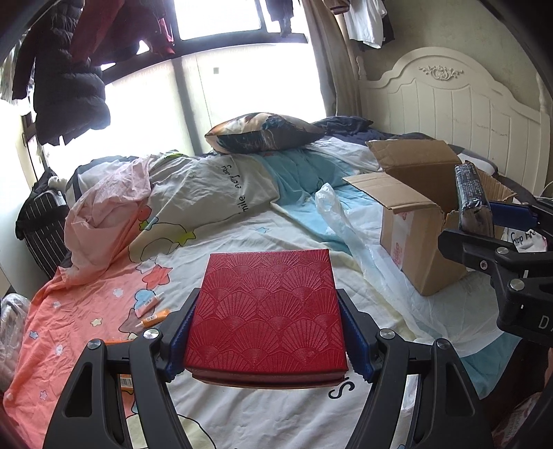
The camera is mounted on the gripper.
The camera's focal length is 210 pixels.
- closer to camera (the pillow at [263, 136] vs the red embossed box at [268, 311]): the red embossed box
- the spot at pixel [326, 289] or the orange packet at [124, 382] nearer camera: the spot at pixel [326, 289]
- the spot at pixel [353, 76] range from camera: 1.213 meters
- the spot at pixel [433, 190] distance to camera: 0.330 meters
